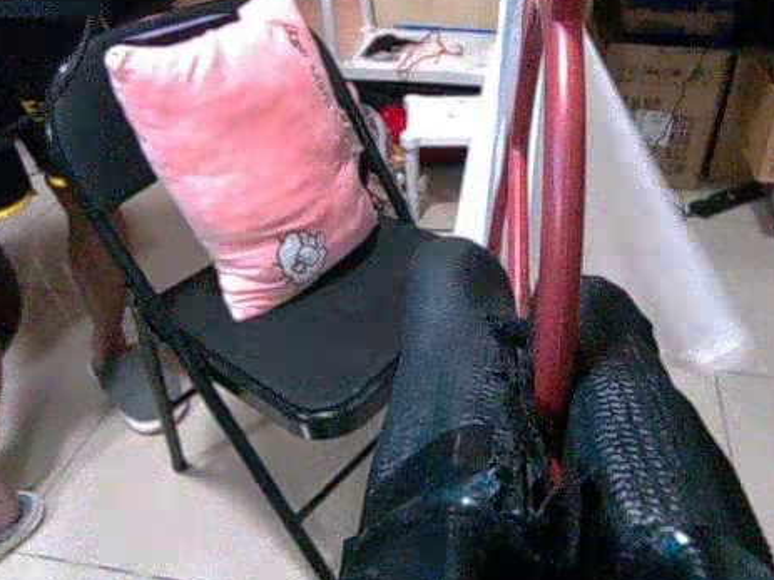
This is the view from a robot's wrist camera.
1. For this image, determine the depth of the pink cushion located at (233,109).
0.788 metres.
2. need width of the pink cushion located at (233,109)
0.244 metres.
